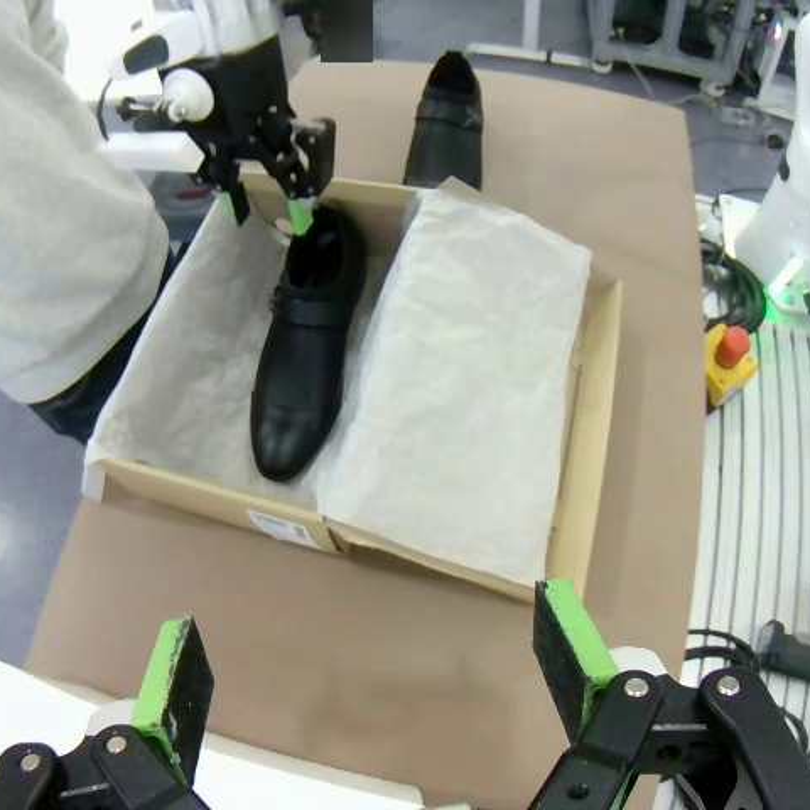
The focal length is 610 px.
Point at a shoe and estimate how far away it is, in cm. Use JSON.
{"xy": [299, 375], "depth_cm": 56.8}
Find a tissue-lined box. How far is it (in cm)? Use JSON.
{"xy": [172, 434], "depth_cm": 60.3}
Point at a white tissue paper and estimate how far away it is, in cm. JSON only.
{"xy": [446, 468], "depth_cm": 49.2}
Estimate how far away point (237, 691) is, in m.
0.51
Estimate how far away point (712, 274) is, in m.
0.72
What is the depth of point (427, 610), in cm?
52.4
